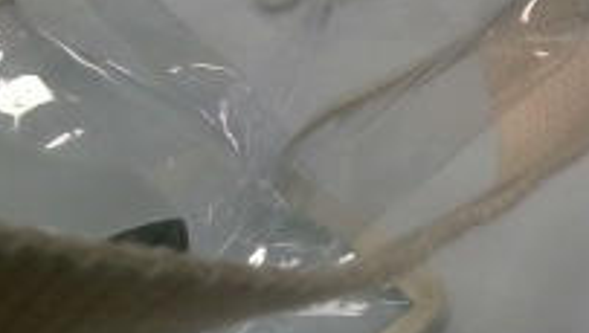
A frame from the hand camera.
1. Where along the depth axis is point (393, 186), counting from the camera, in inches? Round it. Leave out the unit.
9
2. What's the spatial distance between point (163, 152) and point (393, 186), in inches? Round it. Leave out the unit.
3
3. For the log: distance between point (158, 65) and point (323, 183), in inches? Round it. Leave out the unit.
4
4. How much distance separates the camera from point (323, 183), in inches? Round it. Leave out the unit.
9
5. How far is point (158, 65) from me, looking through this camera, in inches? Round it. Leave out the unit.
11
6. Farther one, point (76, 73) or point (587, 56)?
point (76, 73)
7. Is point (163, 152) nearer to the point the photo was taken from than point (152, 47)? (yes/no)
Yes
